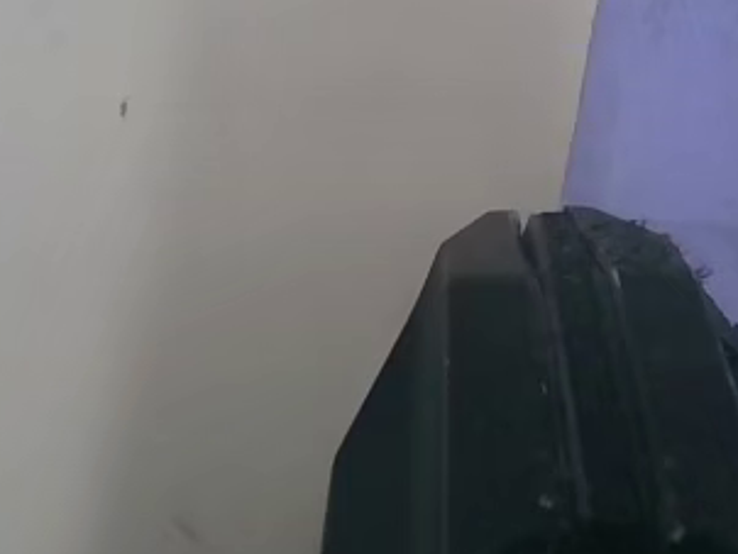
which one is more distant pixel x=609, y=252 or pixel x=712, y=130 Pixel x=712, y=130
Is pixel x=142, y=179 or is pixel x=639, y=435 the farther one from the camera? Pixel x=142, y=179
Distance of pixel x=172, y=279 from the lens? ~10.9 cm
Along the viewing direction, how far away is pixel x=118, y=389? ~10.6 cm
Report the depth value at pixel x=409, y=203. ~10.8 cm
Please determine how far apart pixel x=409, y=203 and pixel x=172, y=279 are. ~2.7 cm
